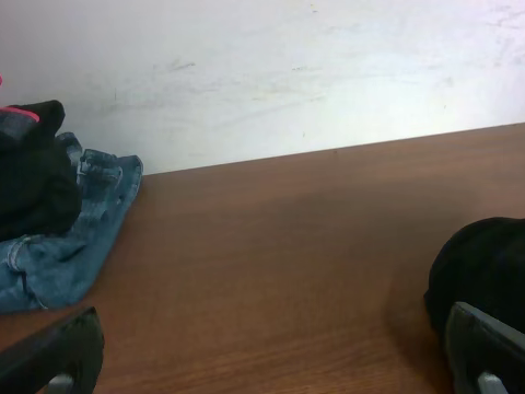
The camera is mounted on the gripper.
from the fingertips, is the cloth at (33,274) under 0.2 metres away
no
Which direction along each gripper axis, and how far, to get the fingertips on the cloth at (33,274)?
left: 0.224 metres; down: 0.134 metres; forward: 0.189 metres
